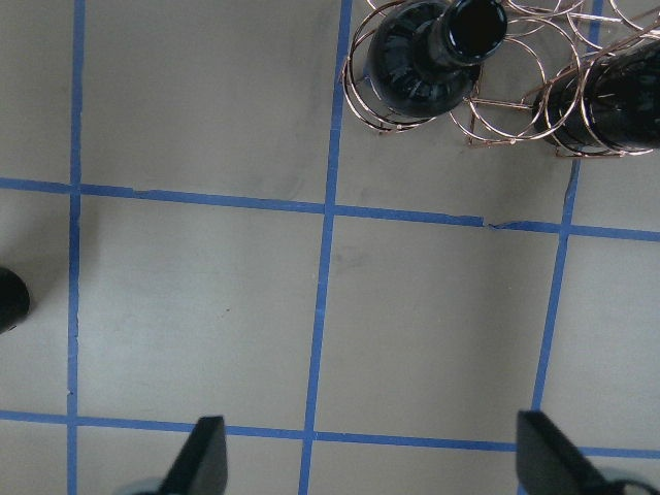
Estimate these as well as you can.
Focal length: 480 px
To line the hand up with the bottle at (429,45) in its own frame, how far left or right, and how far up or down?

right: 1.4 inches, up: 6.0 inches

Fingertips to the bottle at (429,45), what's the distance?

7.1 inches

